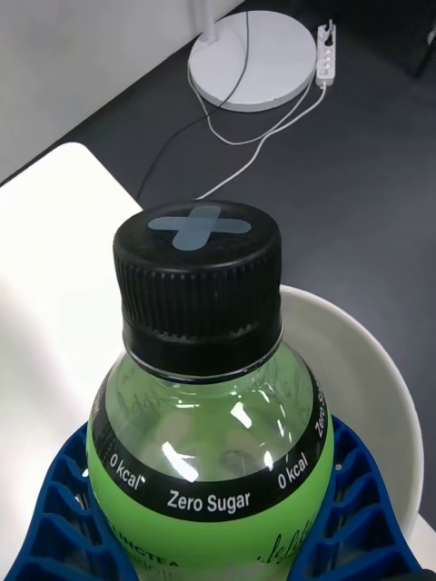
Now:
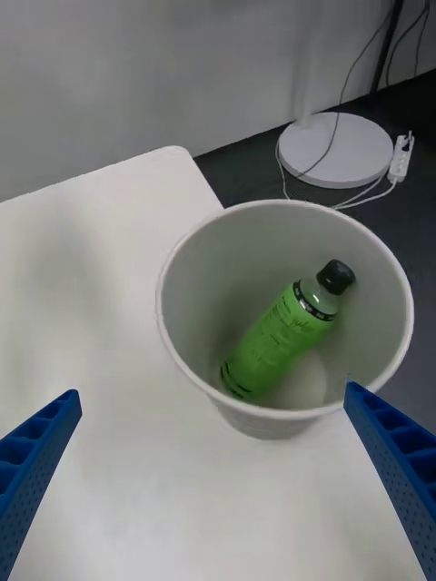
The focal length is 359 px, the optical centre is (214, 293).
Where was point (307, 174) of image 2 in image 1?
[230, 101]
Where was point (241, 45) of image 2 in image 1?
out of view
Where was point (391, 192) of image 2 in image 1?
[323, 99]
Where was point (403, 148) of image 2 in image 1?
[326, 42]
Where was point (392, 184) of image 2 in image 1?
[323, 90]
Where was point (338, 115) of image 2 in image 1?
[247, 16]
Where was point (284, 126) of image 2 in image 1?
[191, 44]
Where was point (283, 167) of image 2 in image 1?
[202, 97]
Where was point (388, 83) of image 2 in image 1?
out of view
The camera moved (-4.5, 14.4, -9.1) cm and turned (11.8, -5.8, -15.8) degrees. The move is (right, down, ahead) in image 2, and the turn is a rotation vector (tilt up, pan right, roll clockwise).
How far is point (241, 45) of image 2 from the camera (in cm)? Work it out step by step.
Same point in image 1: out of view, so can't triangulate
Estimated depth ~ 159.5 cm
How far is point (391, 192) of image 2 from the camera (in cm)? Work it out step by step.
Same point in image 1: (323, 99)
Lens distortion: small
Without the rotation = (323, 99) rotated by (-11.8, 5.8, 15.8) degrees = (392, 219)
Parallax in y = 219 - 192 = 27 px
Pixels from centre = 219 - 293 = -74 px
Depth = (focal length * move down - pixels from centre * move ahead) / parallax = (359 * 14.4 - (-74) * (-9.1)) / 27 = (5169.6 - 673.4) / 27 = 4496.2 / 27 = 166.5 cm
